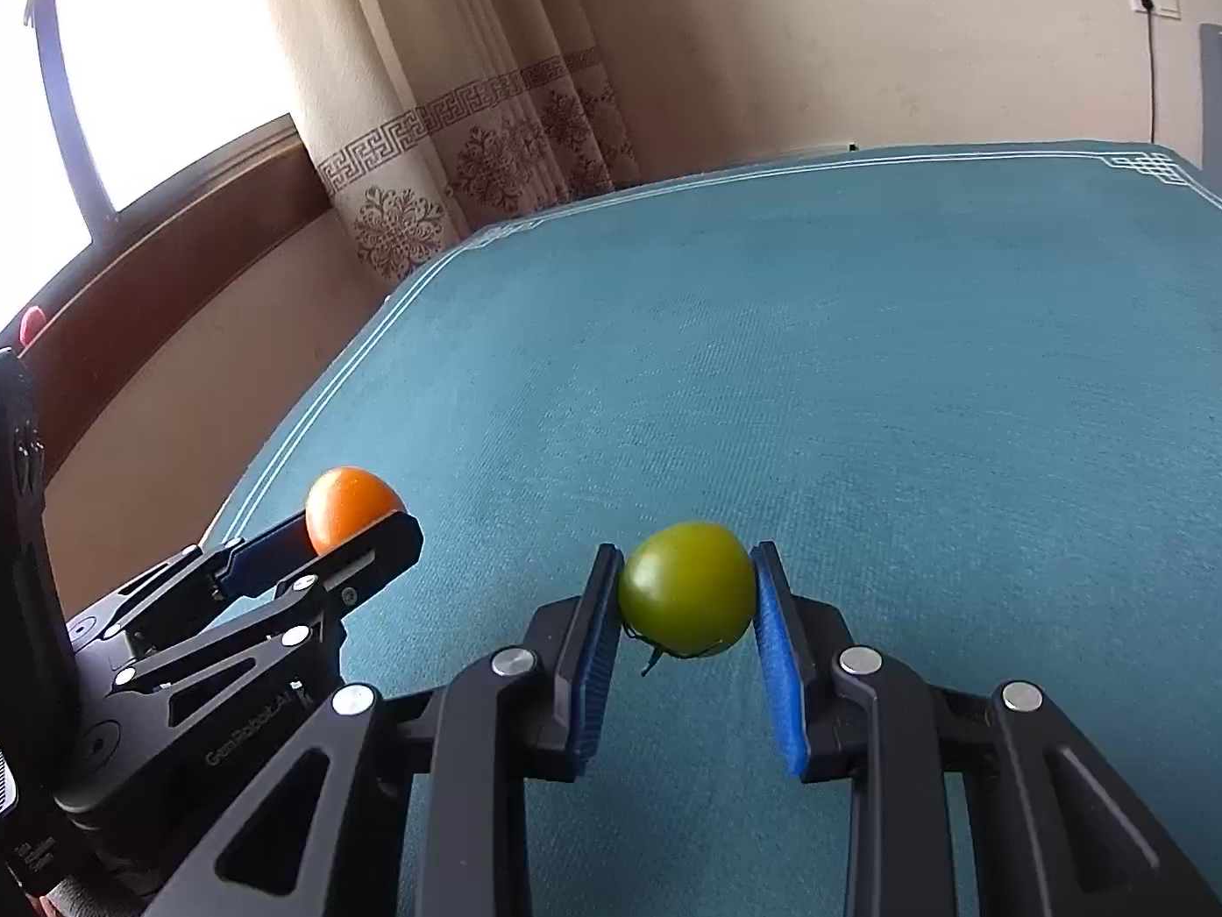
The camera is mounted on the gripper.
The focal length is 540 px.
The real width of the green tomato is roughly 0.03m.
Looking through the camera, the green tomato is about 0.10m away.
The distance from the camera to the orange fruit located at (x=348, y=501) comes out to 0.15m.
